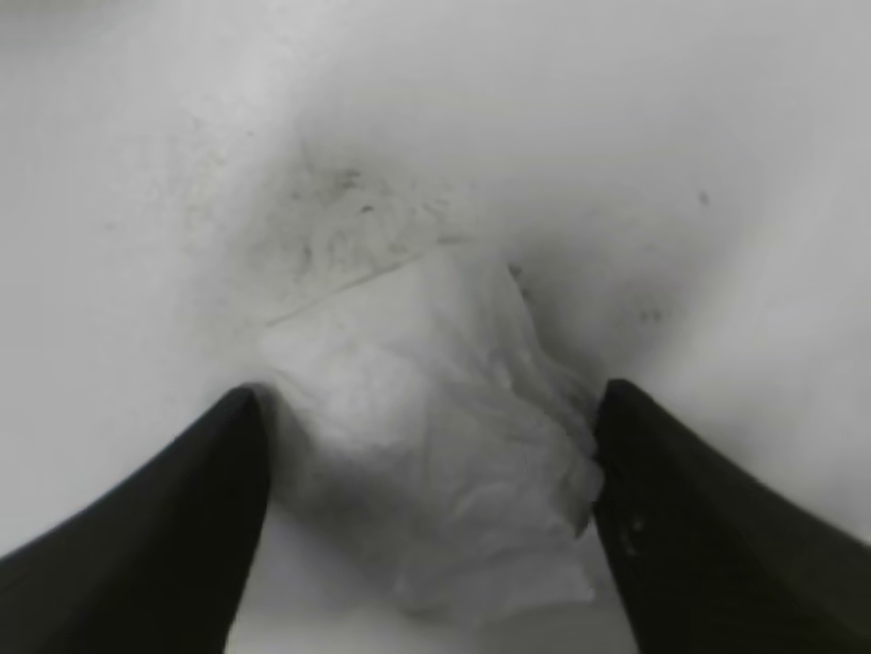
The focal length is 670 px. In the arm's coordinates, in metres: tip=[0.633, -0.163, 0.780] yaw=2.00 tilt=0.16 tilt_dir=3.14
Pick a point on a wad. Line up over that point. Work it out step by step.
Wad: pixel (437, 435)
Spot straight below the gripper: (432, 442)
Gap right in the image ≈ 0.000 m
Gap up in the image ≈ 0.011 m
Image right, in the arm's axes = (cos(yaw), sin(yaw)) = (cos(2.00), sin(2.00)) = (-0.416, 0.909)
Image up, in the arm's axes = (-sin(yaw), cos(yaw)) = (-0.909, -0.416)
Move = gap right · image right + gap up · image up = 0.000 · (-0.416, 0.909) + 0.011 · (-0.909, -0.416) = (-0.010, -0.005) m
Target = tip + move = (0.633, -0.163) + (-0.010, -0.005) = (0.623, -0.168) m
Distance to move = √((-0.010)² + (-0.005)²) = 0.011 m
Lined up already (within 0.02 m)? 0.011 < 0.02, so yes
